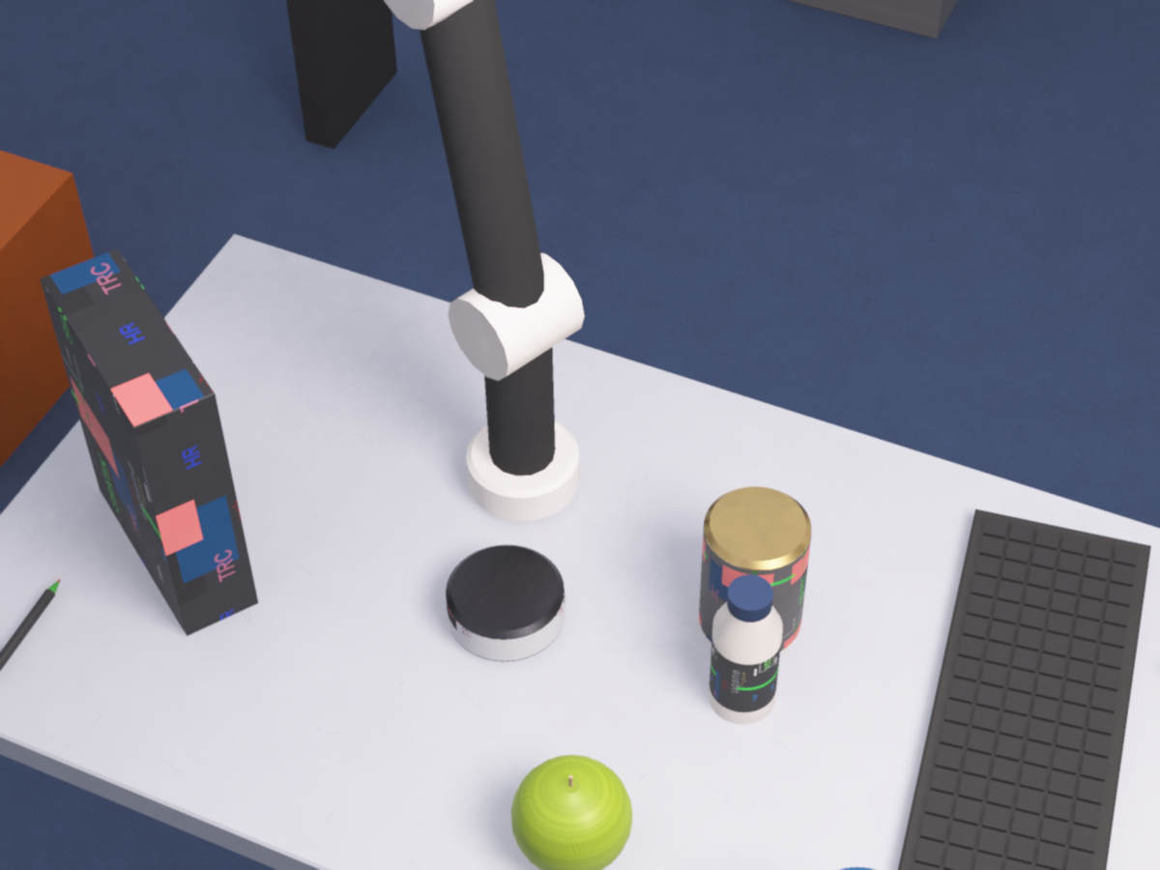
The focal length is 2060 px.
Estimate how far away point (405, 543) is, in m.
1.54
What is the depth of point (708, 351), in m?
2.57
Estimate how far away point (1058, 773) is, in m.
1.38
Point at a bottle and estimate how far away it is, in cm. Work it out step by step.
Location: (745, 652)
Endpoints: (712, 646), (779, 652)
Span in the image = sqrt((779 - 712)^2 + (652 - 646)^2) = 67 px
Actual span ≈ 4.5 cm
Depth = focal length * actual span / span in the image = 2060 * 4.5 / 67 = 138.4 cm
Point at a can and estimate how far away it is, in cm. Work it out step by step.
Location: (758, 548)
Endpoints: (702, 560), (806, 572)
Span in the image = sqrt((806 - 702)^2 + (572 - 560)^2) = 105 px
Actual span ≈ 7.1 cm
Depth = focal length * actual span / span in the image = 2060 * 7.1 / 105 = 139.3 cm
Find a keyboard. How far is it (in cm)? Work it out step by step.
Location: (1029, 702)
Endpoints: (937, 689), (1125, 728)
Span in the image = sqrt((1125 - 937)^2 + (728 - 689)^2) = 192 px
Actual span ≈ 12.9 cm
Depth = focal length * actual span / span in the image = 2060 * 12.9 / 192 = 138.4 cm
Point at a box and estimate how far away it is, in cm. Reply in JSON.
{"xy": [153, 439], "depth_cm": 133.5}
